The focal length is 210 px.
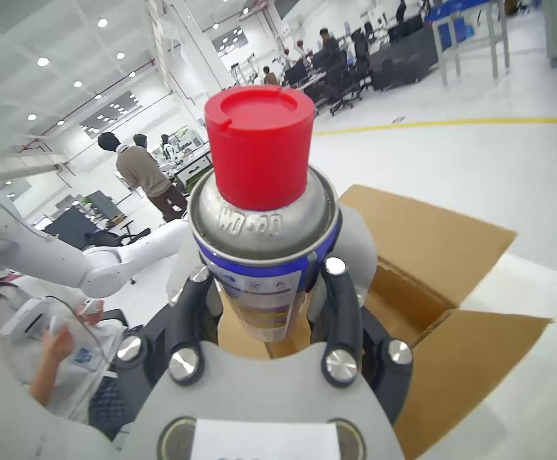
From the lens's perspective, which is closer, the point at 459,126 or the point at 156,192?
the point at 459,126

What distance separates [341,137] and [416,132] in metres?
1.15

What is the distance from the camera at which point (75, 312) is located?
27.25 inches

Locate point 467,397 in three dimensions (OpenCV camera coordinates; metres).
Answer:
(0.134, 0.120, 0.122)

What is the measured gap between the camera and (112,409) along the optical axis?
0.64 meters

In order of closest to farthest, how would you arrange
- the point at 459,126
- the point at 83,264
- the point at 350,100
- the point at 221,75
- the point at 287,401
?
1. the point at 287,401
2. the point at 83,264
3. the point at 459,126
4. the point at 350,100
5. the point at 221,75

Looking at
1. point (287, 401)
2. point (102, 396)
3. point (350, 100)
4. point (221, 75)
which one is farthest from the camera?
point (221, 75)

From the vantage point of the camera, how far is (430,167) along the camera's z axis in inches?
64.09

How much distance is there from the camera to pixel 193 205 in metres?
0.09

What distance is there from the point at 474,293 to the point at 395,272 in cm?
19.6

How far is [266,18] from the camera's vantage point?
5.65m

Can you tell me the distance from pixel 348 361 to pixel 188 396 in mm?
45

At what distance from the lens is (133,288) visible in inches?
97.24

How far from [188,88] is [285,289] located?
7.03m

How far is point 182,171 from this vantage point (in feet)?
6.49

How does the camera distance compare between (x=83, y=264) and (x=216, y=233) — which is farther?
(x=83, y=264)

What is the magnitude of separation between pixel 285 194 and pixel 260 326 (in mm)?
86

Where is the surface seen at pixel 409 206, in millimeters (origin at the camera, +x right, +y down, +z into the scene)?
(236, -24, 345)

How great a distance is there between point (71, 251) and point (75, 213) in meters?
5.67

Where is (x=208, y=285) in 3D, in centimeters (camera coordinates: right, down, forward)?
(-2.8, 2.8, 9.0)

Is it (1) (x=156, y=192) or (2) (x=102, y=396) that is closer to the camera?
(2) (x=102, y=396)

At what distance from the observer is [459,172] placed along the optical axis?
141.9cm

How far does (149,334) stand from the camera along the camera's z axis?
0.245 feet
